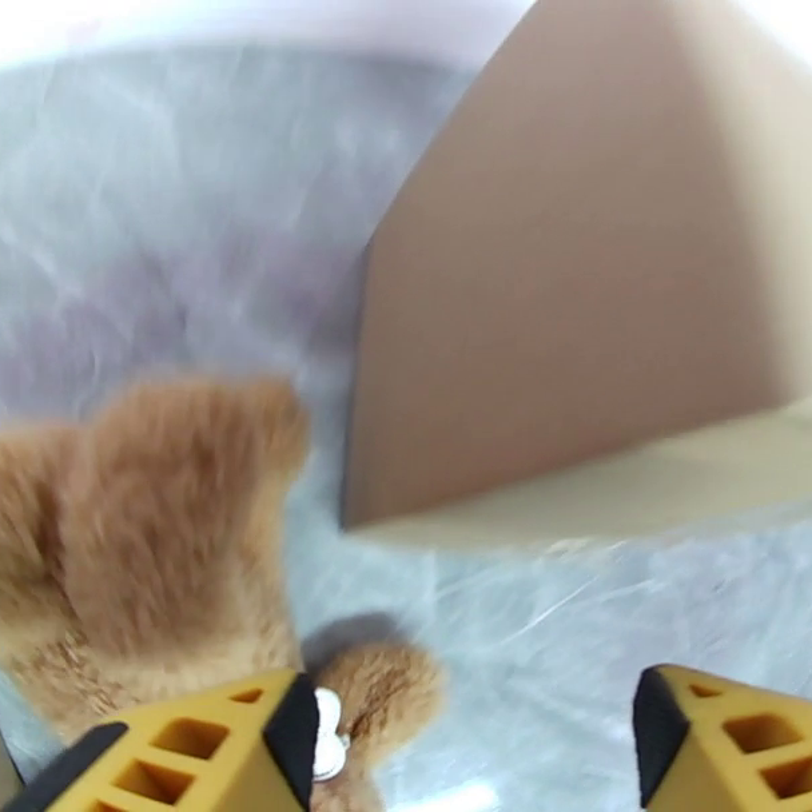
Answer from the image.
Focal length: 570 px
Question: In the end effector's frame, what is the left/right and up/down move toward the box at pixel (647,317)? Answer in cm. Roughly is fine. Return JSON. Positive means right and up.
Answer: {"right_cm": 3, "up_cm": 6}

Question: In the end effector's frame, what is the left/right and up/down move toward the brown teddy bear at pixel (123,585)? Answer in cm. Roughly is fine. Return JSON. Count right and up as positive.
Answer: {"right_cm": -9, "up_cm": 0}

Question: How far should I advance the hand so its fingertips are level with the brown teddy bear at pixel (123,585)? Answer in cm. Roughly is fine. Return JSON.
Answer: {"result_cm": 2}

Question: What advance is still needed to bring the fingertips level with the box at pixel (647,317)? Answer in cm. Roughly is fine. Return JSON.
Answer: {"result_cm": 3}

